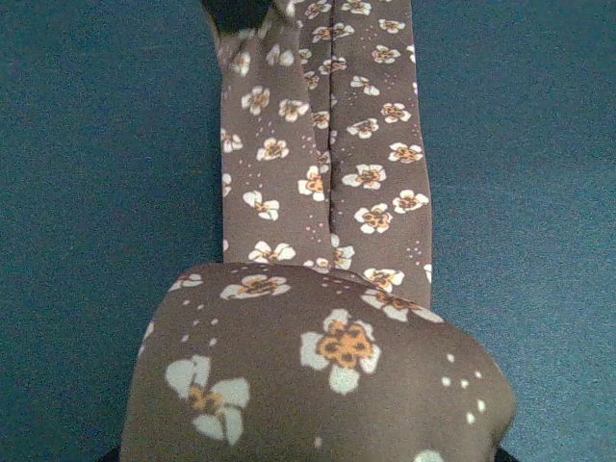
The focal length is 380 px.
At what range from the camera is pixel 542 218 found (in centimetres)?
11.3

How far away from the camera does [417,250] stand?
10.0cm

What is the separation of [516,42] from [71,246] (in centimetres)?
17.8

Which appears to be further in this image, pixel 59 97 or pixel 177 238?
pixel 59 97

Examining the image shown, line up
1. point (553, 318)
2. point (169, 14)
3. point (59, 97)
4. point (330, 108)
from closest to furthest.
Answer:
point (553, 318) → point (330, 108) → point (59, 97) → point (169, 14)

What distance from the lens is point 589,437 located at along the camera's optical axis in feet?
0.286

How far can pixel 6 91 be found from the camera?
0.146 metres

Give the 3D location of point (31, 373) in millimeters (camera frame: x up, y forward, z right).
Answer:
(-37, 98, -73)

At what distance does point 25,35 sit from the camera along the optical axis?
16.2 cm

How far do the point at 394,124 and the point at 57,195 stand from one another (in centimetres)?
11.2

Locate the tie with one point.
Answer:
[327,374]

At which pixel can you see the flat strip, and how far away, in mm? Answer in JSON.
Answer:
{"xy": [327, 164], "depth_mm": 111}

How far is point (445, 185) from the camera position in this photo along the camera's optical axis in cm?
11.9

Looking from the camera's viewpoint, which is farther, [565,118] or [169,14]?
[169,14]

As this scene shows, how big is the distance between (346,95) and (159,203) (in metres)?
0.069

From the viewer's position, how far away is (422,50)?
0.147m

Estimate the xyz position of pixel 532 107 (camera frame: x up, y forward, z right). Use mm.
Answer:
(45, 133, 80)

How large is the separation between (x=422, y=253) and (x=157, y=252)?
0.076 m

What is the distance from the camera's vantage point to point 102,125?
0.448 ft
